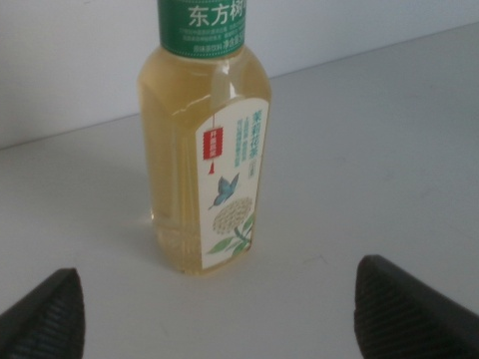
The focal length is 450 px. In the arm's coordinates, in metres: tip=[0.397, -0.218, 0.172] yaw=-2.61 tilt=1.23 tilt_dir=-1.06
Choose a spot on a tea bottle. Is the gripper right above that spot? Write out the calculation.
Tea bottle: pixel (204, 150)
Spot straight below the gripper: below the image
Offset right in the image ~ -0.004 m
Offset up in the image ~ 0.112 m
Image right, in the arm's axes = (cos(yaw), sin(yaw)) = (cos(-2.61), sin(-2.61)) = (-0.862, -0.507)
Image up, in the arm's axes = (-sin(yaw), cos(yaw)) = (0.507, -0.862)
Move = offset right * image right + offset up * image up = -0.004 * (-0.862, -0.507) + 0.112 * (0.507, -0.862) = (0.060, -0.095) m
Target = tip + move = (0.397, -0.218) + (0.060, -0.095) = (0.457, -0.313) m
Distance to move = sqrt(0.060**2 + (-0.095)**2) = 0.112 m
Lined up (within 0.02 m)? 0.112 >= 0.02, so no
